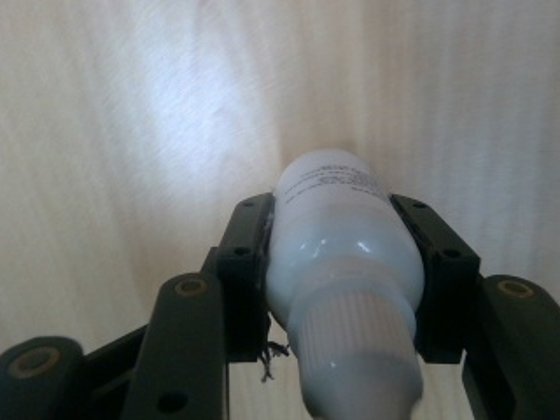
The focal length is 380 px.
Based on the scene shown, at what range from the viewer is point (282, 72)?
0.115m

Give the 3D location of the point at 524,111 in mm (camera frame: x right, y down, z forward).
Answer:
(75, -31, 114)

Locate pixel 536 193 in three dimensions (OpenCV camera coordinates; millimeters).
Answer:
(86, -6, 124)

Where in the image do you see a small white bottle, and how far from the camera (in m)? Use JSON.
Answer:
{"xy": [343, 240], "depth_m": 0.073}

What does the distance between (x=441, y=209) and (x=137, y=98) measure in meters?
0.106

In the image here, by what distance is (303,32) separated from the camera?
111 millimetres

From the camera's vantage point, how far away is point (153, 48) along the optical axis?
0.377 ft

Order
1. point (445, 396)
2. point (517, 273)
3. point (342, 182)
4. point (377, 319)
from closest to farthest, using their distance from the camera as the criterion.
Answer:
1. point (377, 319)
2. point (342, 182)
3. point (517, 273)
4. point (445, 396)

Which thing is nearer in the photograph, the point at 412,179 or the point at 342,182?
the point at 342,182

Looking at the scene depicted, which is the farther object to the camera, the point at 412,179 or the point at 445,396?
the point at 445,396

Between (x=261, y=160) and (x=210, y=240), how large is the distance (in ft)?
0.116

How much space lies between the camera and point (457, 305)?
0.076m

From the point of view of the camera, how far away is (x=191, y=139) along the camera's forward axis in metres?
0.125

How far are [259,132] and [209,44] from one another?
0.030 meters

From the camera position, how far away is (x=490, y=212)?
5.01 inches

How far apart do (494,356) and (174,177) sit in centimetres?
10.5

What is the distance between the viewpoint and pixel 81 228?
0.458ft

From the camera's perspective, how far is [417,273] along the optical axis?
7.6cm
